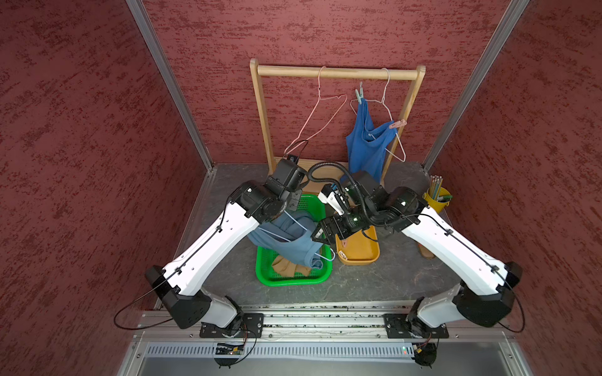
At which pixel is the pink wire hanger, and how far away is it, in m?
(345, 95), 0.946 m
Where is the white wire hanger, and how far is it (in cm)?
(403, 160), 74.4 cm
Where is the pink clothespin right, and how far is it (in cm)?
(401, 123), 72.9 cm
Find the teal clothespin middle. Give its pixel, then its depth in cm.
(360, 97), 86.7 cm
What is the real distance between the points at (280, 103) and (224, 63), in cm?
25.3
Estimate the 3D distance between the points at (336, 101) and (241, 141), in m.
0.51
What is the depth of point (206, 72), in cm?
88.9
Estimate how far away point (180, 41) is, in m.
0.81
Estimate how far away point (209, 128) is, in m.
1.09
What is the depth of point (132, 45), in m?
0.72
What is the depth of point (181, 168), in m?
1.00
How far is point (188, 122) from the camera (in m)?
1.03
